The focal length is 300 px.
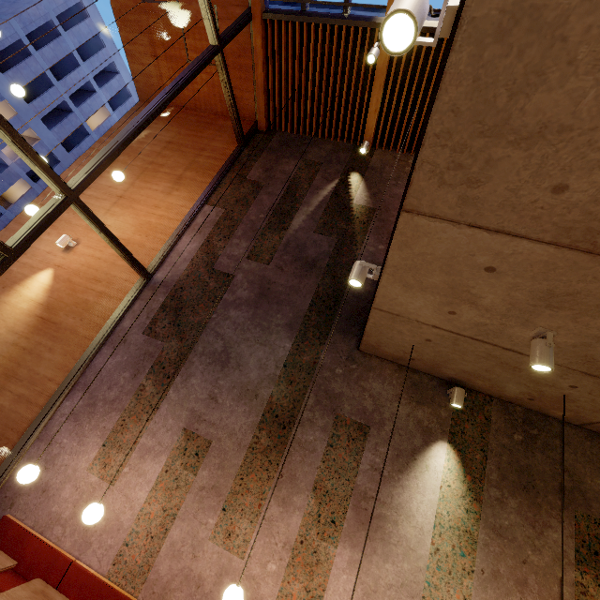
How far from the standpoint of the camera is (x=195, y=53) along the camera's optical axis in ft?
23.8

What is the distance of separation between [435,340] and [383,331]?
0.60 metres

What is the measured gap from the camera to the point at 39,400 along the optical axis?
471 cm

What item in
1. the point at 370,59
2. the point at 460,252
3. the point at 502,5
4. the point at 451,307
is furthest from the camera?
the point at 370,59

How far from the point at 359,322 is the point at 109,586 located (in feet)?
15.2

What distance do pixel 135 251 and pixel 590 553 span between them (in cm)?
807

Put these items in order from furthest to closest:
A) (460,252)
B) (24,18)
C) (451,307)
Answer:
1. (24,18)
2. (451,307)
3. (460,252)

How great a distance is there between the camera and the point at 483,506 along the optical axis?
3686 mm

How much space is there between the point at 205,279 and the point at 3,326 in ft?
12.2

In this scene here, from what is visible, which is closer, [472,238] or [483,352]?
[472,238]

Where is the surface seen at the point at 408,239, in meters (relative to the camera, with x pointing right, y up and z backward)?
(0.82, 0.46, -2.29)

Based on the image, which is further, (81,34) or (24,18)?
(81,34)

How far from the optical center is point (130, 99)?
29.4m

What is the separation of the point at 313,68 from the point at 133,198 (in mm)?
4890

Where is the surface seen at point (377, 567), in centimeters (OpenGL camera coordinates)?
(90, -312, -349)

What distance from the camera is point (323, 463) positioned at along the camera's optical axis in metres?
4.03

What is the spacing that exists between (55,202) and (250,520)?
15.5ft

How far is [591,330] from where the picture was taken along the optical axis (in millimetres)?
2367

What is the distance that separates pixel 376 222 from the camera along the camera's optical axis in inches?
233

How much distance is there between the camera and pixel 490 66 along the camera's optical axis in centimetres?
126

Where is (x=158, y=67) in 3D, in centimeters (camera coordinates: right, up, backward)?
(-368, 605, -782)

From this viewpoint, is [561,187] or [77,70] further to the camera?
[77,70]

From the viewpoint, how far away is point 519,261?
2.06 metres
